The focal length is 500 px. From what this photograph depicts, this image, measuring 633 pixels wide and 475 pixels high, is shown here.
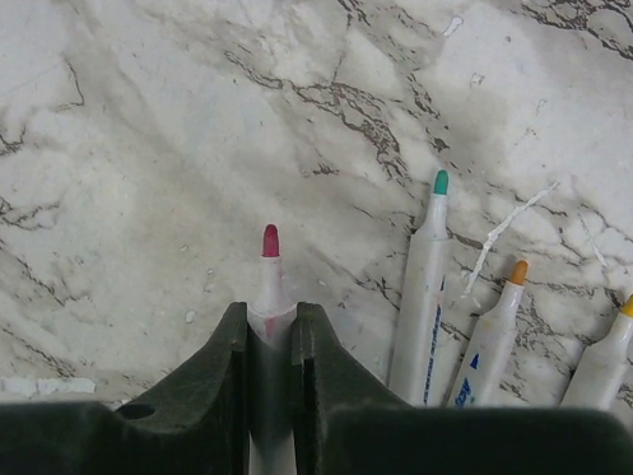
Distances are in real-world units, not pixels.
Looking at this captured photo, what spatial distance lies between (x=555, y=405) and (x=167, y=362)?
129 mm

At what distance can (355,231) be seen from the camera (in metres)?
0.161

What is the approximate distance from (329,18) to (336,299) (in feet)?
0.287

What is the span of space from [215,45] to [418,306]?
0.102 meters

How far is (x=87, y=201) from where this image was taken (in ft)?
0.548

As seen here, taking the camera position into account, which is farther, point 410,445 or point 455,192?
point 455,192

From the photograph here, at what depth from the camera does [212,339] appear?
4.36 inches

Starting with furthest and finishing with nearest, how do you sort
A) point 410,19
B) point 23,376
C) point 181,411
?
1. point 23,376
2. point 410,19
3. point 181,411

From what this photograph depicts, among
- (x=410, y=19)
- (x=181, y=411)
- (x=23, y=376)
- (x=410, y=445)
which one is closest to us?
(x=410, y=445)

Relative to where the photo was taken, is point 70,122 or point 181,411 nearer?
point 181,411

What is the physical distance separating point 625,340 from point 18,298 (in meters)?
0.200

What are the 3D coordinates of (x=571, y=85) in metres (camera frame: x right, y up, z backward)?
(0.075, 0.045, -0.150)

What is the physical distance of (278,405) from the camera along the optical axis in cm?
11.9

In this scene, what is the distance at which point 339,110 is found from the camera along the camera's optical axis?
157 millimetres

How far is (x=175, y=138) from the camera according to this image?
0.162 meters

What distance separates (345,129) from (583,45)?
0.073m

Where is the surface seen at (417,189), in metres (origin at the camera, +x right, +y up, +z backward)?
(0.031, 0.015, -0.158)

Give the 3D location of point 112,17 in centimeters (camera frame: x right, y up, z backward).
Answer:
(-6.5, 7.0, -15.9)

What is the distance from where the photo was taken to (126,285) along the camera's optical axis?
0.556 ft

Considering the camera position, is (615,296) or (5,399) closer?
(615,296)

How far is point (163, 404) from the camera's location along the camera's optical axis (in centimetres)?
7.4

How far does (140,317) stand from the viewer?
0.171 m

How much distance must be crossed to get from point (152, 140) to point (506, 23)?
4.51 inches
